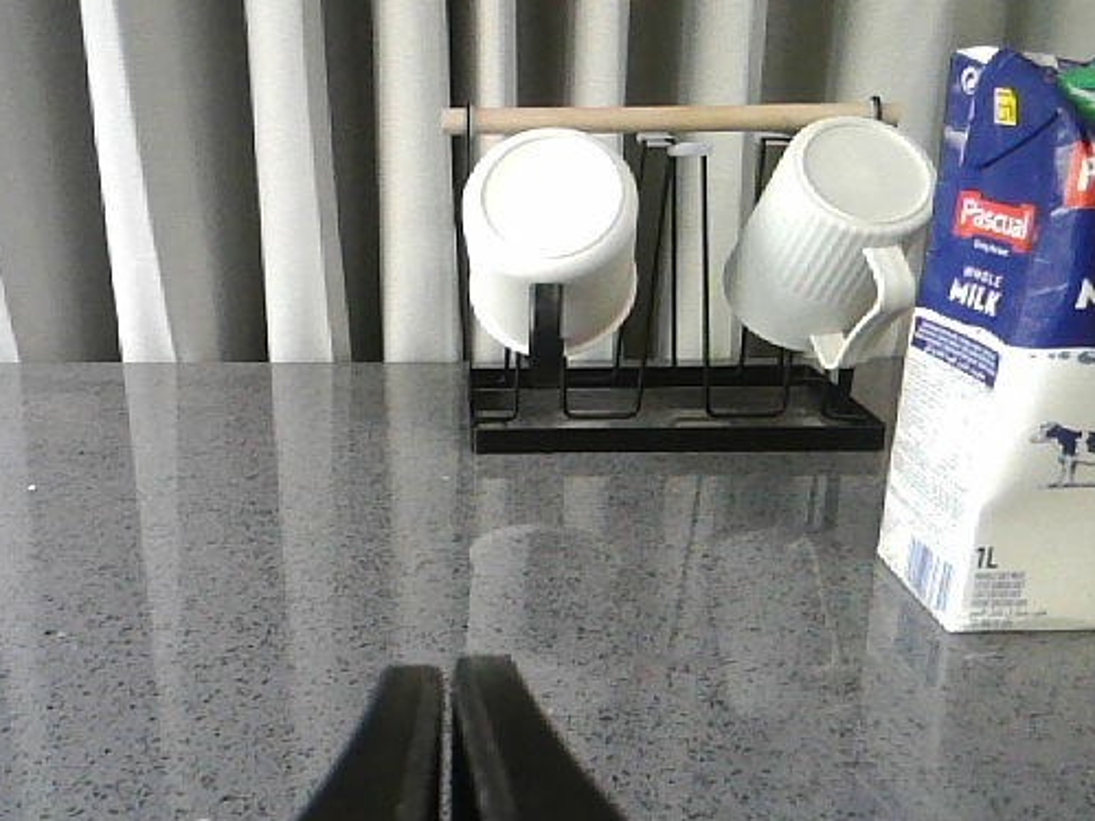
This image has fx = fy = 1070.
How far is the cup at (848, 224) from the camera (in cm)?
52.4
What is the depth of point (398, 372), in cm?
74.5
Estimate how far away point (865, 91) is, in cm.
72.4
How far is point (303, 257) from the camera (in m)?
0.75
